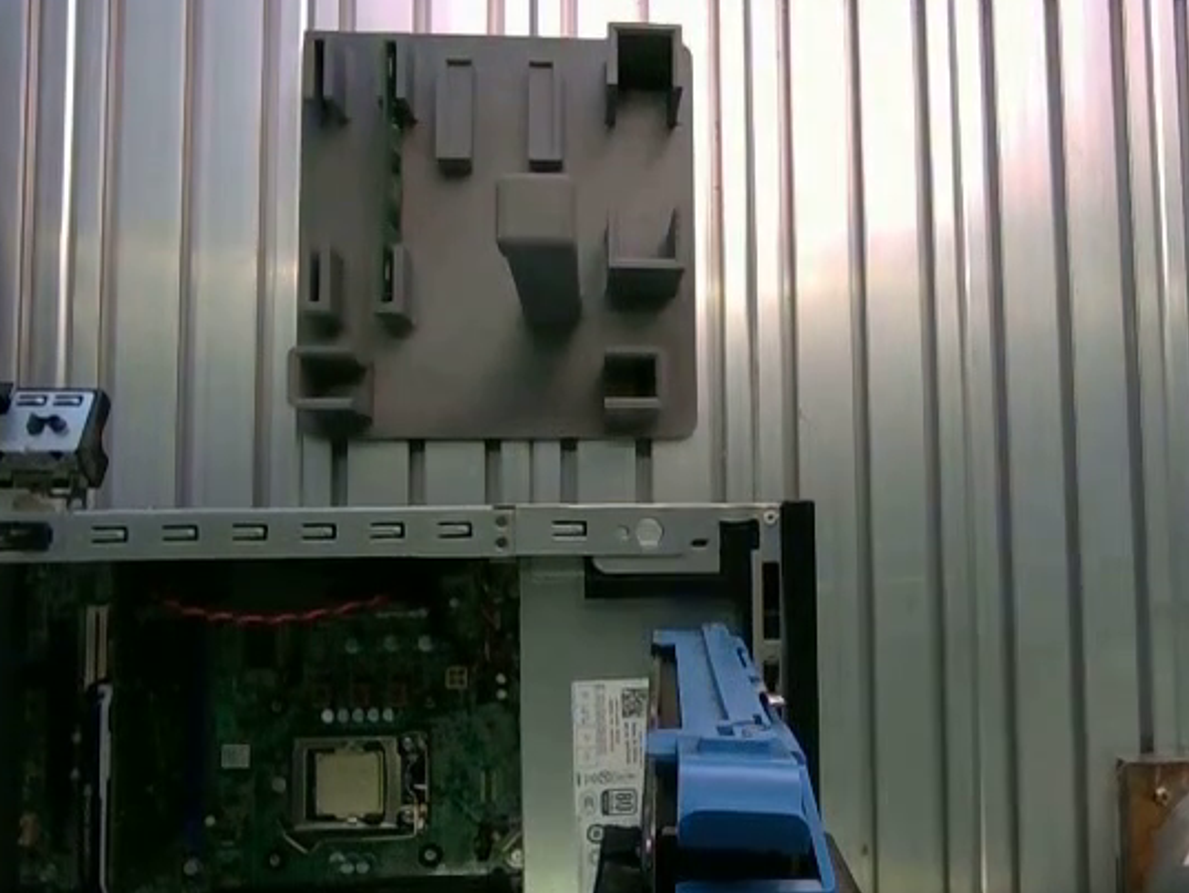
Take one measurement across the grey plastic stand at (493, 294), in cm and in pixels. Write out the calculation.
True span ≈ 21.2 cm
Edge pixels: (493, 38), (493, 437)
Apparent span = 437 − 38 = 399 px
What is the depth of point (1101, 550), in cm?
48.6
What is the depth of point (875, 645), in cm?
47.3
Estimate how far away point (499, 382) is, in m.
0.455
